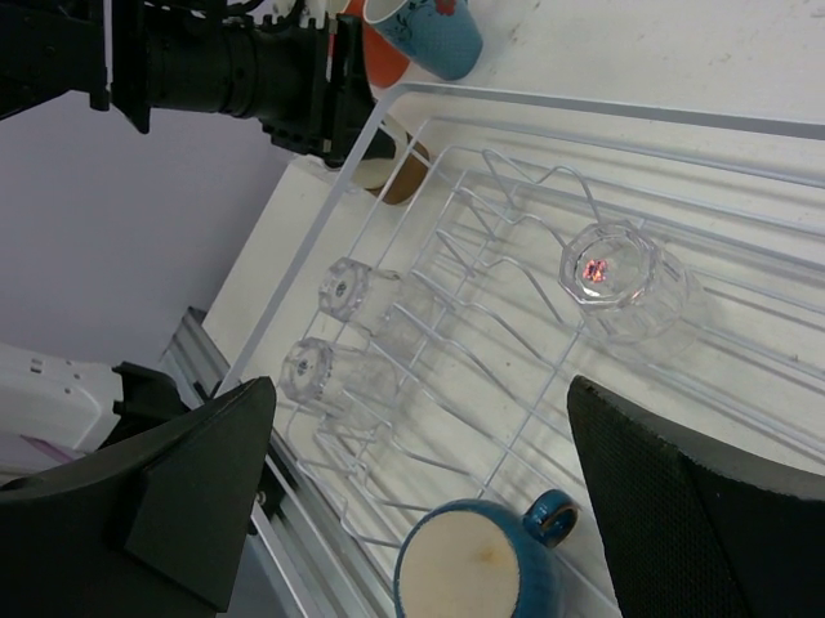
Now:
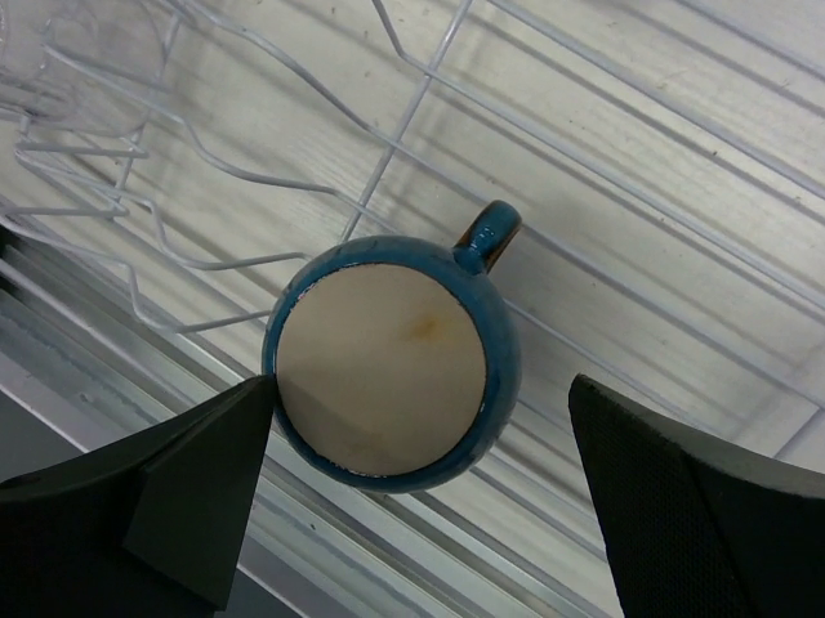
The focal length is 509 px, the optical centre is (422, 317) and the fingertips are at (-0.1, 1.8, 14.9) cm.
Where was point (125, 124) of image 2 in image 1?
[370, 424]
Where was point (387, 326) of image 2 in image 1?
[466, 550]
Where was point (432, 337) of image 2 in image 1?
[491, 562]
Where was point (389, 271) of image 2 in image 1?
[473, 517]
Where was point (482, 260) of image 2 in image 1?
[542, 529]
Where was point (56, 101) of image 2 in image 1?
[340, 410]
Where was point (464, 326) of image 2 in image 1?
[510, 558]
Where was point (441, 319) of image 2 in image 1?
[497, 551]
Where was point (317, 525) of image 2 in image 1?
out of view
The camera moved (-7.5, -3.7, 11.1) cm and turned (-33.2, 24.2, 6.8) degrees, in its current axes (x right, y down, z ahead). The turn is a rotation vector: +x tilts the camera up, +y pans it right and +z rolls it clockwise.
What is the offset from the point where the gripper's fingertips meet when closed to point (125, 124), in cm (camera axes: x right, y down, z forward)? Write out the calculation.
In image 1: (370, 424)
Lens distortion: small, but the parallax is too slight for a reliable depth
Estimated depth ≈ 25.1 cm
Right of the camera ≈ -14.9 cm
Down from the camera ≈ -9.7 cm
Offset = (right, down, depth) − fingertips = (-14.9, -9.7, 25.1) − (-0.1, 1.8, 14.9) = (-14.8, -11.5, 10.2) cm
Would closing now pinch that exact spot? no
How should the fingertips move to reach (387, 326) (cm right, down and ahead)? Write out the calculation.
In image 1: (466, 550)
Lens distortion: small
Corrected for the turn = (466, 550) rotated by (33.2, -24.2, -6.8) degrees = (253, 246)
Shift in x = 253 − 387 = -134 px
Pixels from centre = 253 − 422 = -169 px
Depth = (focal length × move right − pixels from centre × move ahead) ÷ shift = (509 × (-7.5) − (-169) × 11.1) ÷ (-134) = (-3817.5 − (-1875.9)) ÷ (-134) = -1941.6 ÷ (-134) = 14.5 cm
Right of the camera = (x − centre x) × depth ÷ focal length = (387 − 422) × 14.5 ÷ 509 = -1.0 cm
Down from the camera = (y − centre y) × depth ÷ focal length = (326 − 317) × 14.5 ÷ 509 = 0.3 cm
Offset = (right, down, depth) − fingertips = (-1.0, 0.3, 14.5) − (-0.1, 1.8, 14.9) = (-0.9, -1.5, -0.4) cm
Would closing now pinch that exact spot? maybe
